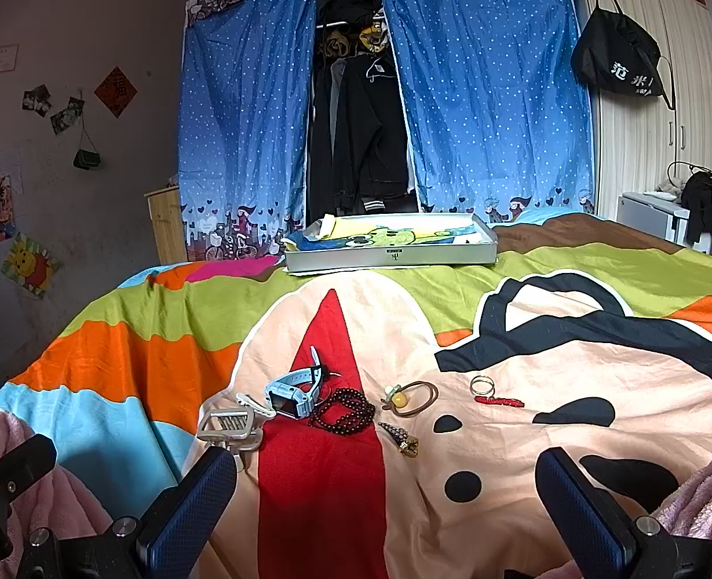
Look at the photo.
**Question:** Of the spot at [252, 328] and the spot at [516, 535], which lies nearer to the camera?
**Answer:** the spot at [516, 535]

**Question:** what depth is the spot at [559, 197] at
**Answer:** about 1.049 m

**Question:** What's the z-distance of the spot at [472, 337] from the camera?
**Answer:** about 0.436 m

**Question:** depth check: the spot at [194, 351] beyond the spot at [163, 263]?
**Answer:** no

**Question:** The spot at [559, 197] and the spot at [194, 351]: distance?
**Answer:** about 1.159 m

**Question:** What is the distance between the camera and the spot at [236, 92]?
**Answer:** about 1.226 m

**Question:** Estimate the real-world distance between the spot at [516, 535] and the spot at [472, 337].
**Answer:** about 0.277 m

